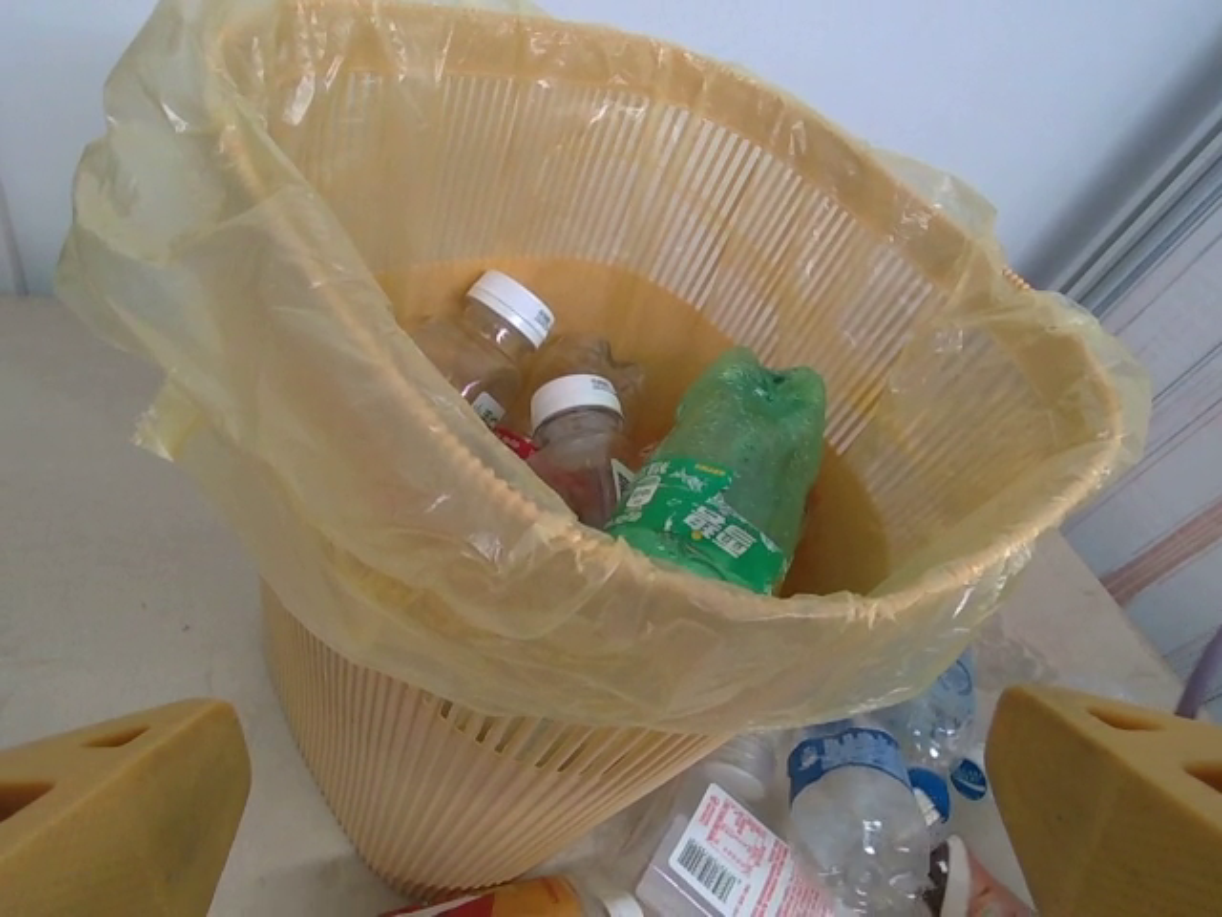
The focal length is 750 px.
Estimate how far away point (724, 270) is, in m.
0.36
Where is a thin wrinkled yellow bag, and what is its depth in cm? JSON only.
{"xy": [291, 214], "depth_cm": 13.6}
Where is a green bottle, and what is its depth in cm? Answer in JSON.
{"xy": [715, 507], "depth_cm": 24.0}
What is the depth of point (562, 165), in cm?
32.4
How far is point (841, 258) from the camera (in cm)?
31.8
